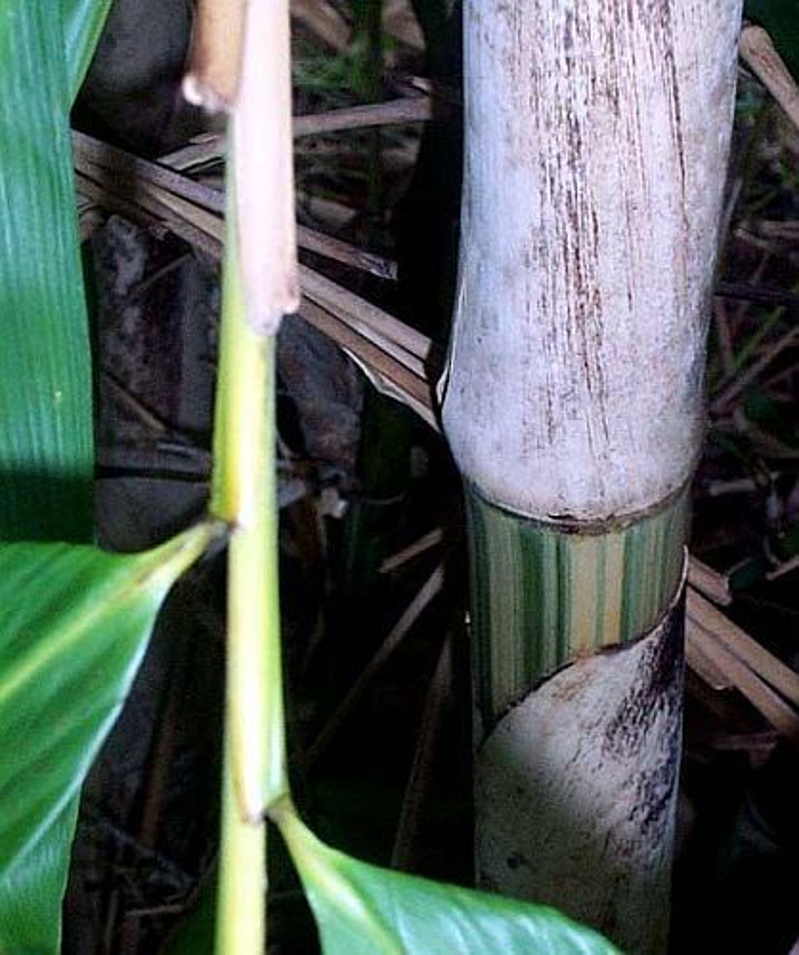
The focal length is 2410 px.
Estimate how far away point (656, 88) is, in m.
0.326
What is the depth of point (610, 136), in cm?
32.7
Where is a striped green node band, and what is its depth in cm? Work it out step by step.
Pixel: (562, 591)
Edges: (473, 640), (689, 520)
Span in pixels = sqrt((689 - 473)^2 + (640 - 520)^2) = 247 px
Real span: about 4.0 cm
Distance from the camera = focal length * real span / span in pixels = 2410 * 4.0 / 247 = 39.0 cm
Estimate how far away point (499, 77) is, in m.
0.326
